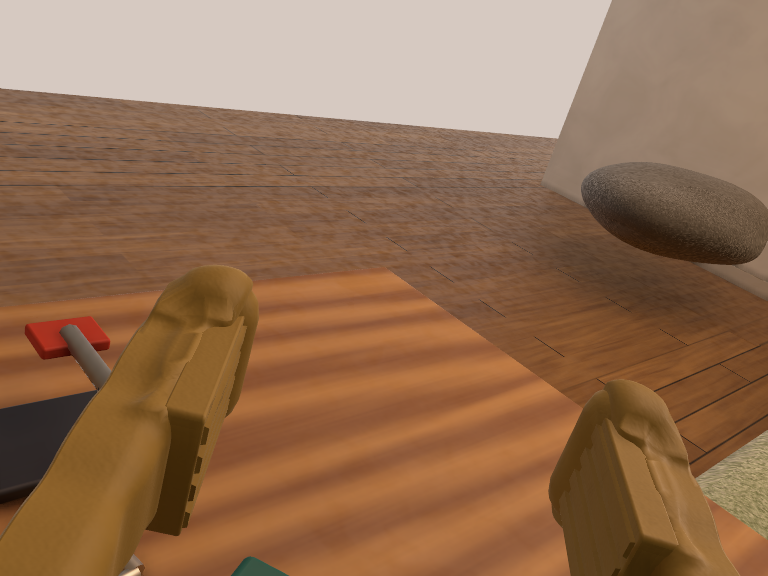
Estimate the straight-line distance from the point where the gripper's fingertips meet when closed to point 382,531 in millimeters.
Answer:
333

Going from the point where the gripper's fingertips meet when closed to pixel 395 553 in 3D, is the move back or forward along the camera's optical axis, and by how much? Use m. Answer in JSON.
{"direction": "forward", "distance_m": 0.294}

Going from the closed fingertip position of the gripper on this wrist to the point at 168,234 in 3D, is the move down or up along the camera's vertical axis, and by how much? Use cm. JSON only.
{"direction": "up", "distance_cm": 21.0}

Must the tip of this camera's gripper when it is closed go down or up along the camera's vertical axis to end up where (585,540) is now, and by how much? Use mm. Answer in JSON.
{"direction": "down", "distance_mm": 20}

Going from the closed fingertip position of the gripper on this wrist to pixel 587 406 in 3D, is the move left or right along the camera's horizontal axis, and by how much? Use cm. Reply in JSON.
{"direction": "right", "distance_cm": 3.2}

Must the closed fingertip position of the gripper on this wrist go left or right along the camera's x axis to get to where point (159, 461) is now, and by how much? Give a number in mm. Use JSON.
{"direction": "left", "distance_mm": 34}

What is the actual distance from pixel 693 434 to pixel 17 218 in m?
2.30

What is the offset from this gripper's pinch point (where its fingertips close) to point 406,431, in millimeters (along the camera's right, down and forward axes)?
(12, 88, 409)

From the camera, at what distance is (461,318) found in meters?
2.62

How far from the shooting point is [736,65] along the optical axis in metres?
3.98

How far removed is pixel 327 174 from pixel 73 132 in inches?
47.91

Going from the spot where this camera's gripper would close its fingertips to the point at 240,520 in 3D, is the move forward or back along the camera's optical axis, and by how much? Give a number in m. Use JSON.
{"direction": "forward", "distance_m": 0.283}

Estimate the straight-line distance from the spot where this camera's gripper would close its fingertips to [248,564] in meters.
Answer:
0.18

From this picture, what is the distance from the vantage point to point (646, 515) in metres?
0.10

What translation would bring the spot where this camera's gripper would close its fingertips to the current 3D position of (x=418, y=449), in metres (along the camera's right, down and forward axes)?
(0.020, 0.098, 0.393)

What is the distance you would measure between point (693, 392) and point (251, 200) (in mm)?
1910

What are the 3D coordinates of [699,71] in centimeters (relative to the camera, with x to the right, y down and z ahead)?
(179.9, -123.4, 412.0)

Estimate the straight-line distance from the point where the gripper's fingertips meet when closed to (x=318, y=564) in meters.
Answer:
0.30

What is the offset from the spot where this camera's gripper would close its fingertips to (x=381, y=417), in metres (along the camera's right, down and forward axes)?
(-0.007, 0.078, 0.416)

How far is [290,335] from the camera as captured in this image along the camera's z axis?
2.039 feet
